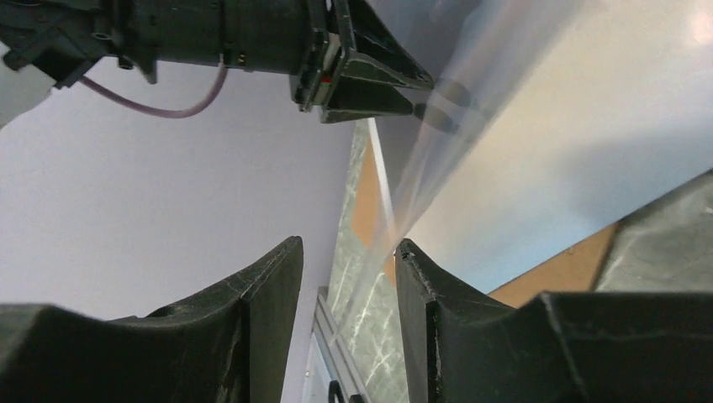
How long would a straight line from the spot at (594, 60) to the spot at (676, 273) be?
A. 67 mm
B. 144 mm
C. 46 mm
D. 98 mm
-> D
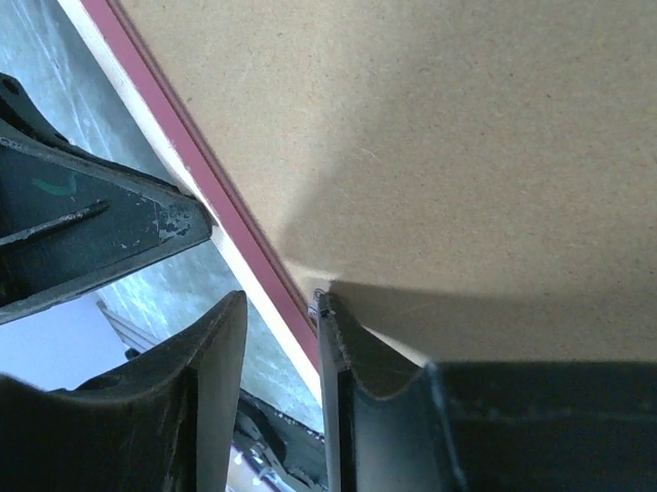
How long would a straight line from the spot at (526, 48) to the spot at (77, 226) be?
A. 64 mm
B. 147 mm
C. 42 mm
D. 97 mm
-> B
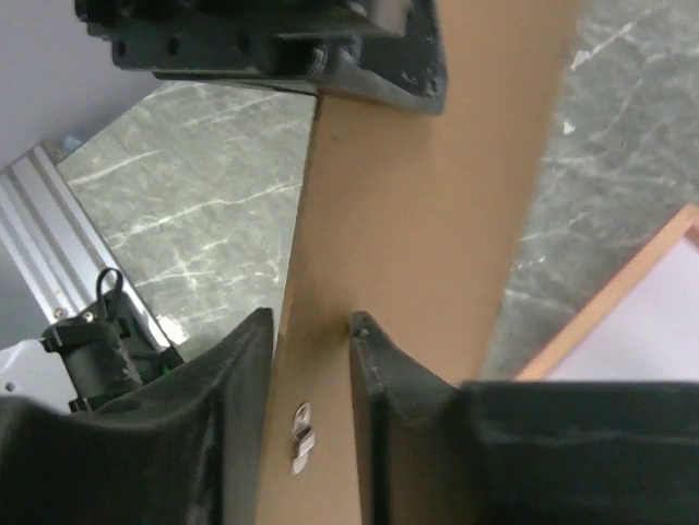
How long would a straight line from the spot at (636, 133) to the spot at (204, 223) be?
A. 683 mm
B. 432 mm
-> B
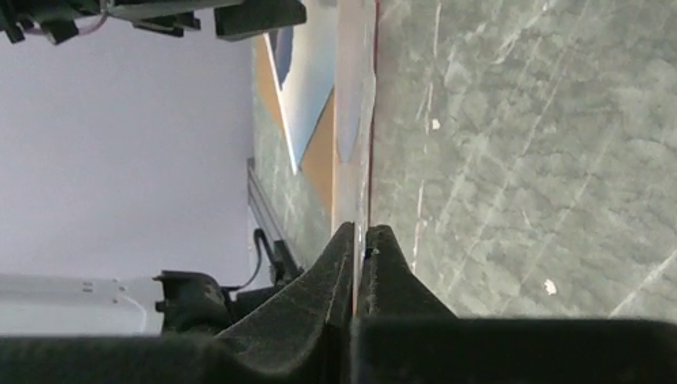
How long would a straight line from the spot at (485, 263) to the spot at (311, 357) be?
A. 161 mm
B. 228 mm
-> B
